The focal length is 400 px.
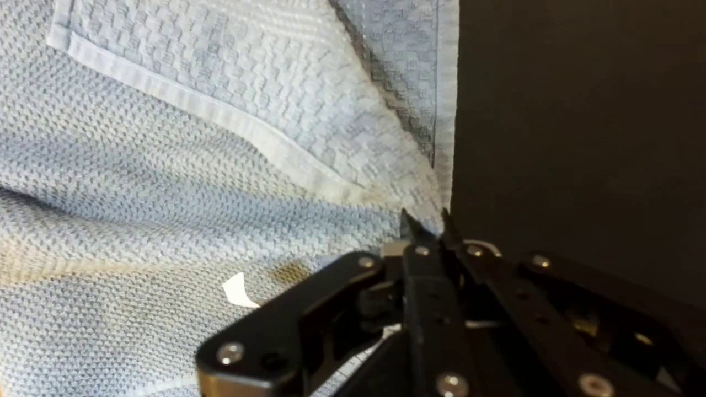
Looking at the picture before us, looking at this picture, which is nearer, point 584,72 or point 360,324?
point 360,324

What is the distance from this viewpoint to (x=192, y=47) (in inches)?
9.16

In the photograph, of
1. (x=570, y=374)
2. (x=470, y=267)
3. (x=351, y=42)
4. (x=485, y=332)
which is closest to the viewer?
(x=570, y=374)

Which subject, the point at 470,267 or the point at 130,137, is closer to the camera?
the point at 470,267

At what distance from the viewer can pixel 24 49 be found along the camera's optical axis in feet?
0.745

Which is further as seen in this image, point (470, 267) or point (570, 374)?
point (470, 267)

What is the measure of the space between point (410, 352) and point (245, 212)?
18.7 centimetres

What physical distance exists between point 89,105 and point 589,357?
0.882 ft

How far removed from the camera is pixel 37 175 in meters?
0.240

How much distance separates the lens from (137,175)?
0.248m

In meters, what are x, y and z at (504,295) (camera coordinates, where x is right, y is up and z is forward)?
(0.036, -0.023, 0.098)

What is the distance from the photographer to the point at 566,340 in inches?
3.15

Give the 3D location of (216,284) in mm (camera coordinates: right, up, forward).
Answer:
(-94, -58, 273)

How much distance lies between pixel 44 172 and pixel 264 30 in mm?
156

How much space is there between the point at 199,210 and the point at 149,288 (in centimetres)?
7.0

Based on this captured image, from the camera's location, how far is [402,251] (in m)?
0.134

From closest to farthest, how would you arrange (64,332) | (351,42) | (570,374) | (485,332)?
(570,374) → (485,332) → (351,42) → (64,332)

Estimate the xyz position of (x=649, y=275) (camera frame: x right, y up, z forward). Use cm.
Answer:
(20.2, -5.3, 27.8)

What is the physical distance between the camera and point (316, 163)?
23.1 cm

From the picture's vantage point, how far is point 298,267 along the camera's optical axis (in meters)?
0.256

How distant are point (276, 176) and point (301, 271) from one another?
2.46 inches

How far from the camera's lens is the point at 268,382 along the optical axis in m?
0.086

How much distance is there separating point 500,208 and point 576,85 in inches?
3.46
